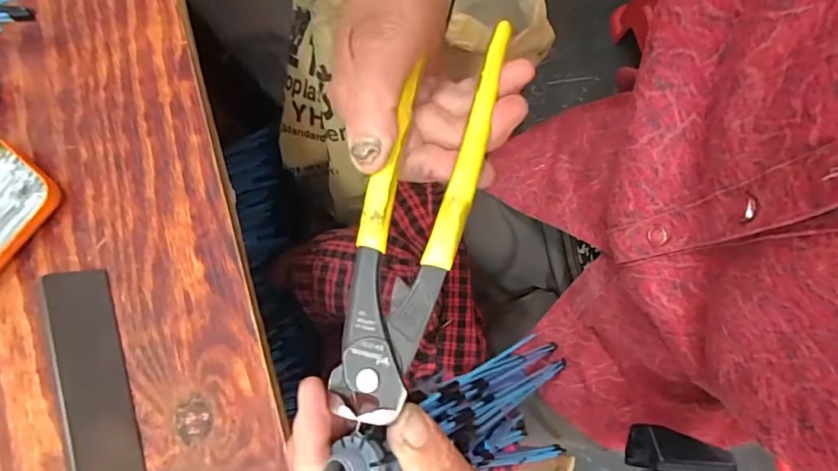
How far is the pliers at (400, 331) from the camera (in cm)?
22.5
